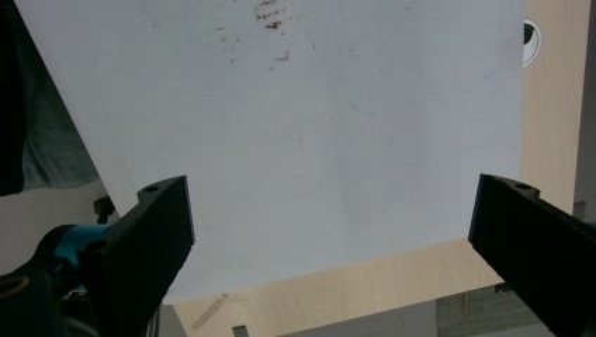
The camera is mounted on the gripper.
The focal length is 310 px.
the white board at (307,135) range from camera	35.2 cm.
